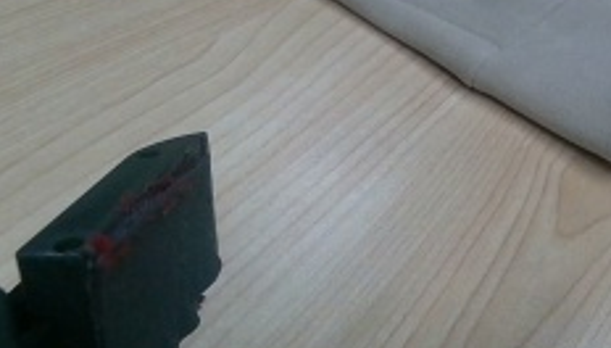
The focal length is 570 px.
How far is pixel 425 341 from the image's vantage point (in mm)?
133

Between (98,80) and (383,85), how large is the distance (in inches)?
3.54

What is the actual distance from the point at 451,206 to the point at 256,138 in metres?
0.061

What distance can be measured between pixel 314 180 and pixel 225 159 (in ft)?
0.087

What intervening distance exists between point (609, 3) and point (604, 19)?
1.2cm

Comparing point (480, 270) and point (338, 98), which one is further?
point (338, 98)

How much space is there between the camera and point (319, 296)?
0.459 feet

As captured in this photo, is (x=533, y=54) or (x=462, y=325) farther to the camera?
(x=533, y=54)

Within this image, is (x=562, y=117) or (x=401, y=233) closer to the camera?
(x=401, y=233)

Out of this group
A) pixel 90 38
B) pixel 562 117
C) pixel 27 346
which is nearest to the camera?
pixel 27 346

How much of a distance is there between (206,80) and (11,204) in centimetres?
6.5

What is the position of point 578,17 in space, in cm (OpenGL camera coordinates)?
(10.7, 6.2, -21.0)

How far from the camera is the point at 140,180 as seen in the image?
85 mm

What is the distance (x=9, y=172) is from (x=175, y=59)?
0.060 meters

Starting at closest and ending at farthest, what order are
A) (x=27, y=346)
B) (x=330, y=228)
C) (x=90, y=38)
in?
(x=27, y=346)
(x=330, y=228)
(x=90, y=38)

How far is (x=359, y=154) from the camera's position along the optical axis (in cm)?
16.9

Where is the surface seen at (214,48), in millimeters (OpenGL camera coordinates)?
(-30, 43, -199)

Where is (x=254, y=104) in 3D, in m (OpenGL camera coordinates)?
(-0.015, 0.022, -0.182)

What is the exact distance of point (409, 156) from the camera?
16.9 centimetres

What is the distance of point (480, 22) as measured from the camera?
8.09 inches

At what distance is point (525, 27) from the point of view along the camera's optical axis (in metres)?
0.204

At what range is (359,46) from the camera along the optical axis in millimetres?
202

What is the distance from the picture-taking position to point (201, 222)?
0.095 m
